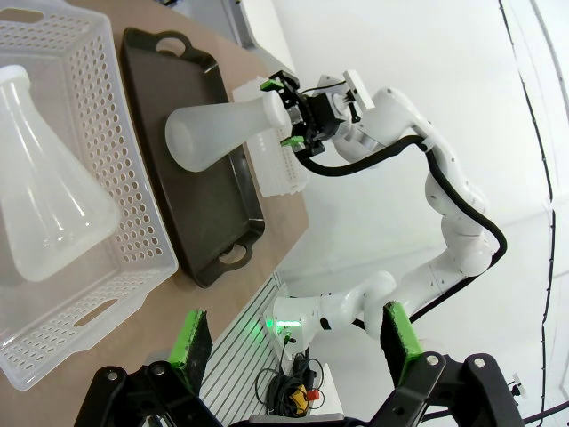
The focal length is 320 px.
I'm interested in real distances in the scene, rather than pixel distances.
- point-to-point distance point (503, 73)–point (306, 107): 143 centimeters.
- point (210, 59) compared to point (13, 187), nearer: Point (13, 187).
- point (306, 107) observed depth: 51 centimeters.
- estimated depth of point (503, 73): 126 centimeters.
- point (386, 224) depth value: 172 centimeters.
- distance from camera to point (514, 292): 149 centimeters.
